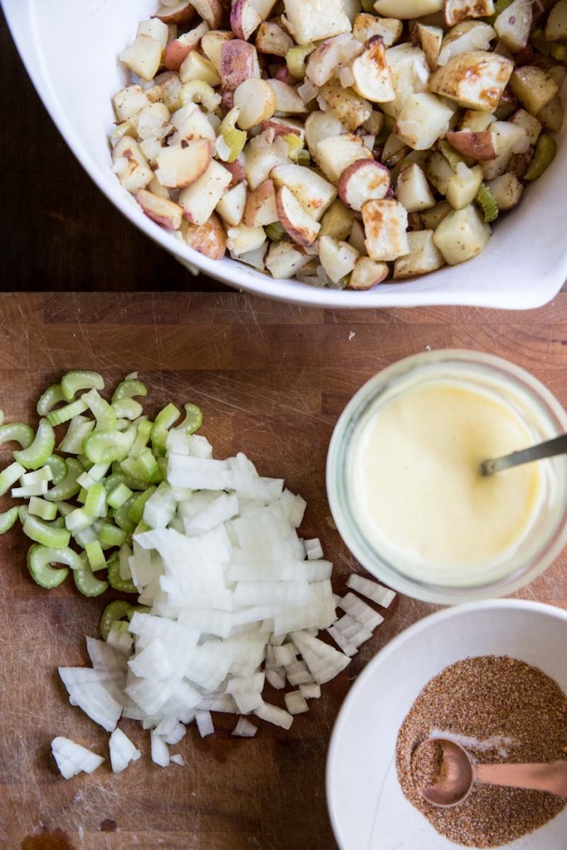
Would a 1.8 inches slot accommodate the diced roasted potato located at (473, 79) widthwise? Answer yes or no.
Yes.
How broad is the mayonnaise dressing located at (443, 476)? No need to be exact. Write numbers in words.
Three inches.
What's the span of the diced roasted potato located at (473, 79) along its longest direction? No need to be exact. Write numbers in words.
One inch.
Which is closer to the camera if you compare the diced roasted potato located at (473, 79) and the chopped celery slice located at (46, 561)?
The diced roasted potato.
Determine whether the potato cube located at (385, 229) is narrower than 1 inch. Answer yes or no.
Yes.
